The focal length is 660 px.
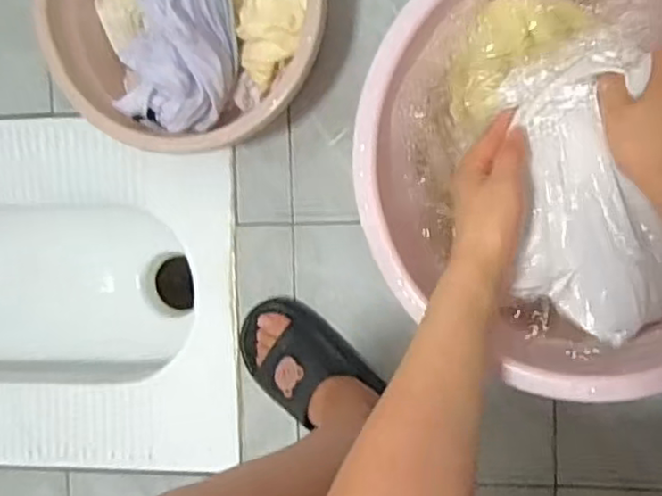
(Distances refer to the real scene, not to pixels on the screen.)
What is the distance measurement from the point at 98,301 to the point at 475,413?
0.88 meters

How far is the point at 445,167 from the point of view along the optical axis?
0.49m

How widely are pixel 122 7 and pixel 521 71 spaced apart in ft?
1.75

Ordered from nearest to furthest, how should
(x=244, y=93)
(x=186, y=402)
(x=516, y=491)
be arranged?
(x=516, y=491) < (x=244, y=93) < (x=186, y=402)

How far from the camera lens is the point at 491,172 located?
1.392ft

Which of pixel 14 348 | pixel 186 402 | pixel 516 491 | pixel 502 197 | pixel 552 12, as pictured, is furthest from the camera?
pixel 14 348

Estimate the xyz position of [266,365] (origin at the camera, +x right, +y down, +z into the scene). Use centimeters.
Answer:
(-6.5, 13.1, 76.9)

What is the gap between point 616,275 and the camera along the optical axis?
1.456 ft

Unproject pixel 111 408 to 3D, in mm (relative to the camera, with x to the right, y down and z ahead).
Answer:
(-261, 200, 897)

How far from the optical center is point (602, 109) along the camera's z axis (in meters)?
0.44

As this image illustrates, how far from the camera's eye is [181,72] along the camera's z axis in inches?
28.73

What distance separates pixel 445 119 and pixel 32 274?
83.0 centimetres

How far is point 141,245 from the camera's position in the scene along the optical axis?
1.12 metres

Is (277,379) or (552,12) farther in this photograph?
(277,379)

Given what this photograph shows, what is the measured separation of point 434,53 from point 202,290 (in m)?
0.48

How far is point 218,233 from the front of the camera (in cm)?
84.2

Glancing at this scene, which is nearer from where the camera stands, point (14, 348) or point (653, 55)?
point (653, 55)

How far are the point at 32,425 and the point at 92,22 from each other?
518mm

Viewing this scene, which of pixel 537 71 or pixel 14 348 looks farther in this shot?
pixel 14 348

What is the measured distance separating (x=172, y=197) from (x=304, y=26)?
0.28 metres

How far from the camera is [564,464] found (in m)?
0.70

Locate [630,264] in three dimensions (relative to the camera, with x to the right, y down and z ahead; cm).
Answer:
(21.2, 1.2, 43.9)

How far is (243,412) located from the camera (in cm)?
83.6
